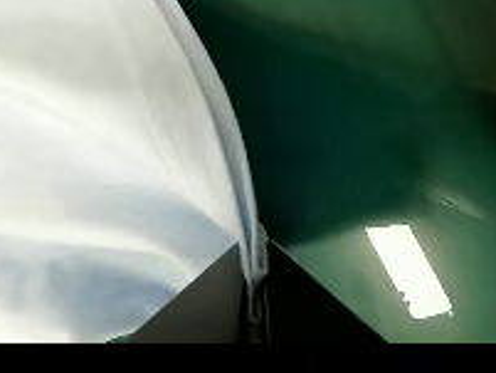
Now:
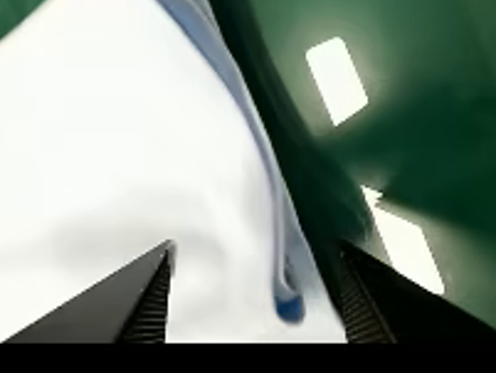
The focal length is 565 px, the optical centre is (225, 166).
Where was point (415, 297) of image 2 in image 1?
on the gripper
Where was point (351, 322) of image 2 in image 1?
on the gripper
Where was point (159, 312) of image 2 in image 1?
on the gripper
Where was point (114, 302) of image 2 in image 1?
on the gripper
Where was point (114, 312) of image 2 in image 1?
on the gripper
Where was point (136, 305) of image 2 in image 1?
on the gripper
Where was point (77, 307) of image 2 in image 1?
on the gripper
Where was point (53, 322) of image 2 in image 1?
on the gripper
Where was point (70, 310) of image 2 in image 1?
on the gripper
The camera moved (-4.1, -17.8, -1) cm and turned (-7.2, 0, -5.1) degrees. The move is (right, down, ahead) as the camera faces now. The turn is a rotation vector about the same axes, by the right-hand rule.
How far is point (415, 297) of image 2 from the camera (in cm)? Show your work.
Same point in image 1: it moves with the camera, so can't triangulate
Estimated depth ≈ 12.2 cm
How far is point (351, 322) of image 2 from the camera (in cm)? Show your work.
Same point in image 1: it moves with the camera, so can't triangulate
Estimated depth ≈ 14.7 cm
